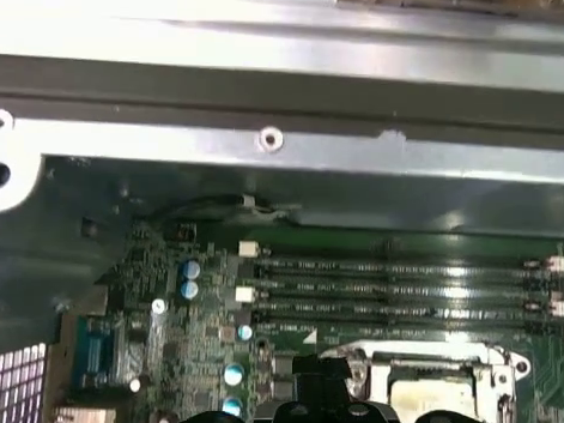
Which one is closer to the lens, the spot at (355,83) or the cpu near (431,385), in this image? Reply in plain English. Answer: The spot at (355,83), it seems.
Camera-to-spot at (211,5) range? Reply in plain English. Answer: Estimated at 277 mm.
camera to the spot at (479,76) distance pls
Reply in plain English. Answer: Somewhere near 281 mm.
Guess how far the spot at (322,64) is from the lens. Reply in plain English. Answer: Somewhere near 275 mm.
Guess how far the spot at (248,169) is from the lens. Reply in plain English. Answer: That's 93 mm.
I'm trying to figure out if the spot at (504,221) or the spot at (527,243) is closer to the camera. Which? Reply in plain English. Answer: The spot at (504,221) is closer to the camera.
